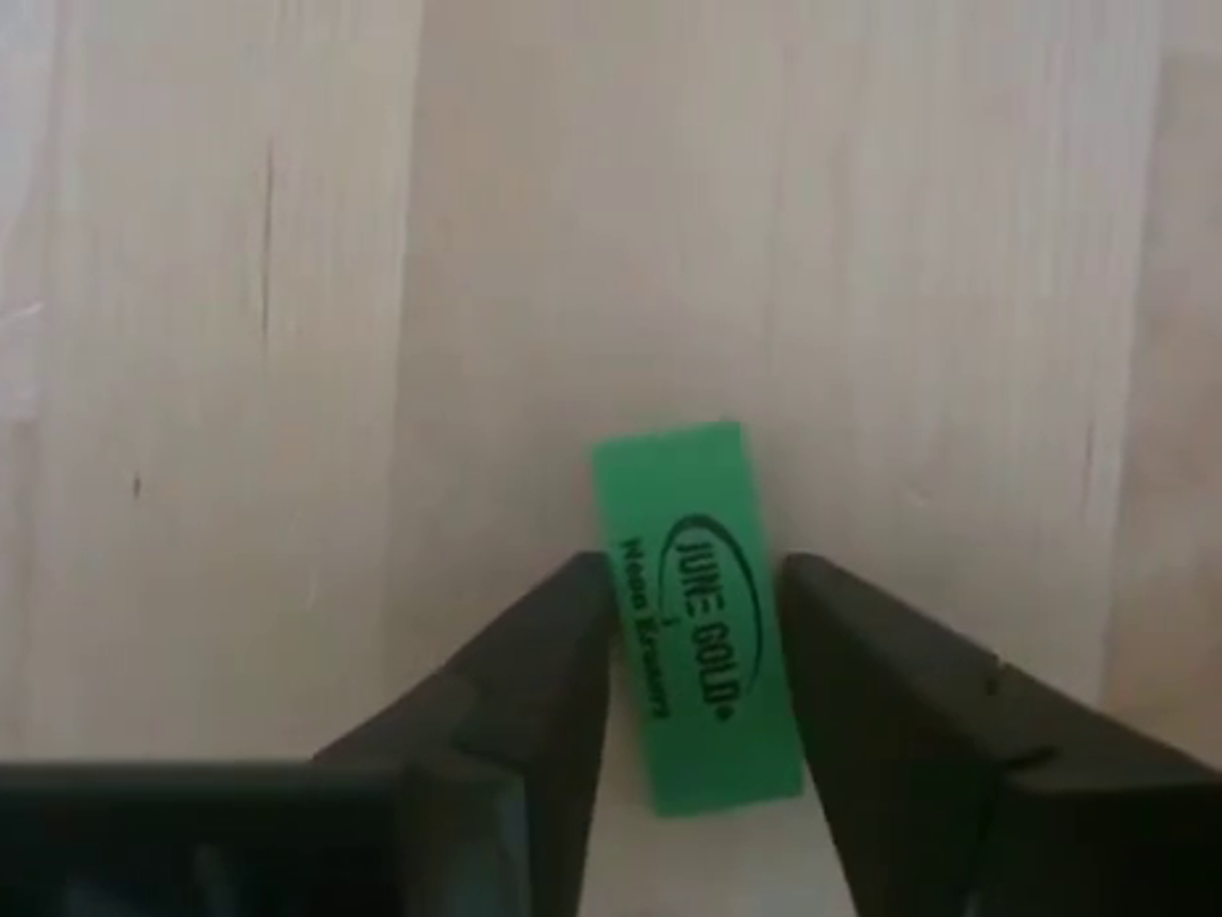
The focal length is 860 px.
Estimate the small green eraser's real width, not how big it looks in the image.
1.7 cm
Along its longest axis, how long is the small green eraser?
4.2 cm
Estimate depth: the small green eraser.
9.4 cm
